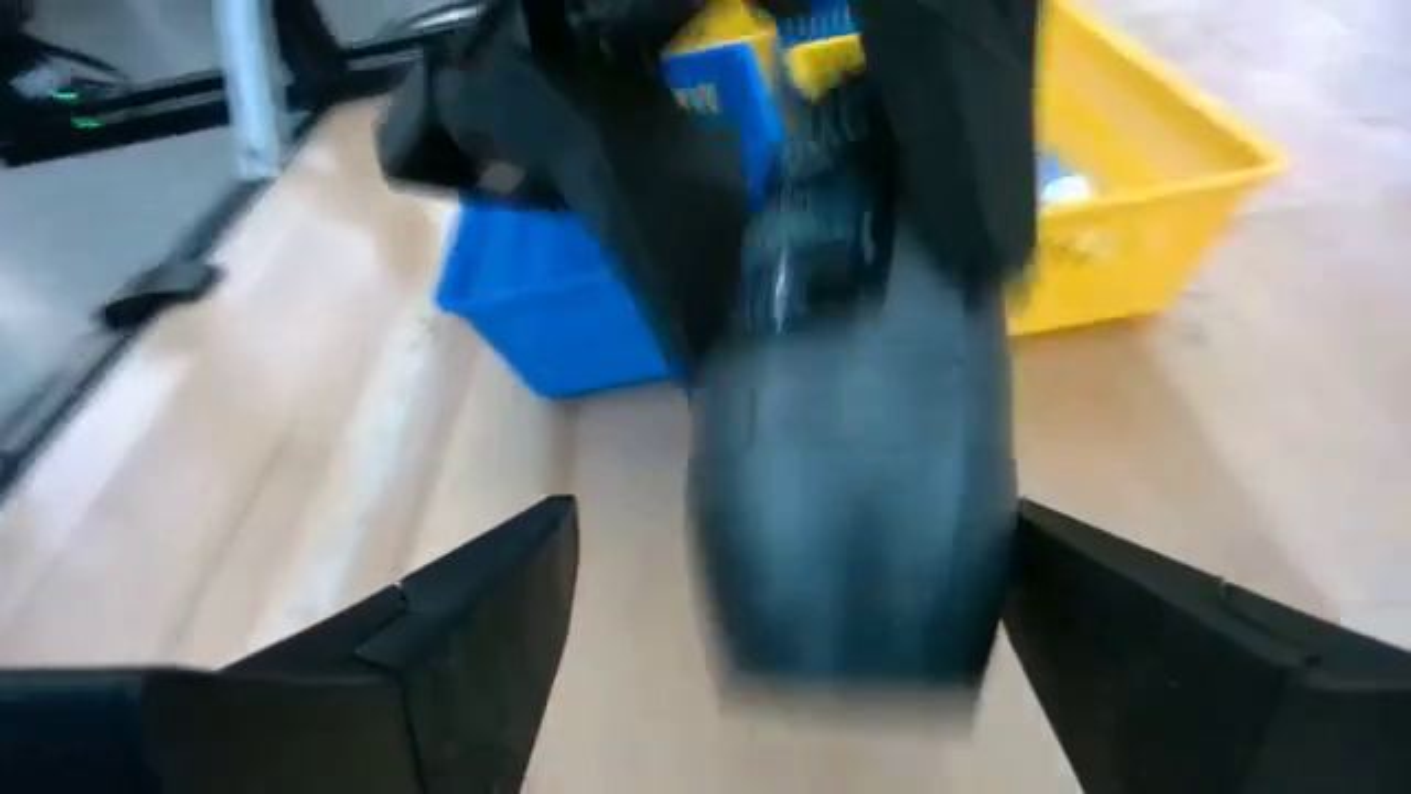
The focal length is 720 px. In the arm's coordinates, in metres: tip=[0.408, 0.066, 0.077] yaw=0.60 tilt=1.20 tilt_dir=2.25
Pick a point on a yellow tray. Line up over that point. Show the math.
Yellow tray: at (1173, 157)
Going straight down, the gripper lands at: (823, 732)
Gap right in the image ~ 0.129 m
Gap up in the image ~ 0.142 m
Image right, in the arm's axes = (cos(yaw), sin(yaw)) = (cos(0.60), sin(0.60)) = (0.825, 0.565)
Image up, in the arm's axes = (-sin(yaw), cos(yaw)) = (-0.565, 0.825)
Move = gap right * image right + gap up * image up = 0.129 * (0.825, 0.565) + 0.142 * (-0.565, 0.825) = (0.026, 0.190) m
New position = tip + move = (0.408, 0.066) + (0.026, 0.190) = (0.434, 0.256) m
Distance to move = sqrt(0.026**2 + 0.190**2) = 0.192 m
Lined up already (within 0.02 m)? 0.192 >= 0.02, so no
